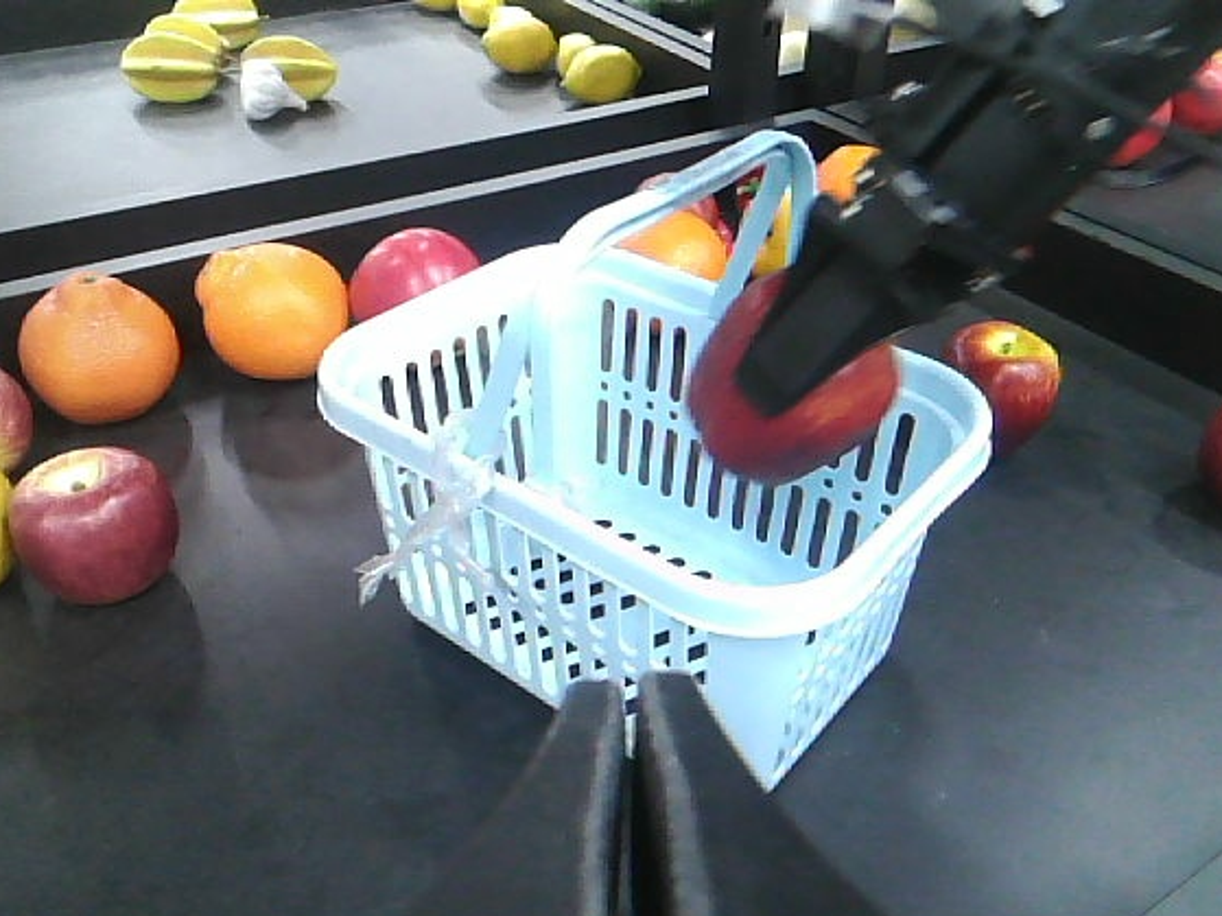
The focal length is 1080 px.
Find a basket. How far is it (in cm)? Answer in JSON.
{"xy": [565, 534], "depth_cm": 40.9}
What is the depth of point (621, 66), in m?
1.201
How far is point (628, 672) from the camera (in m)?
0.468
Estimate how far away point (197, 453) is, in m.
0.696
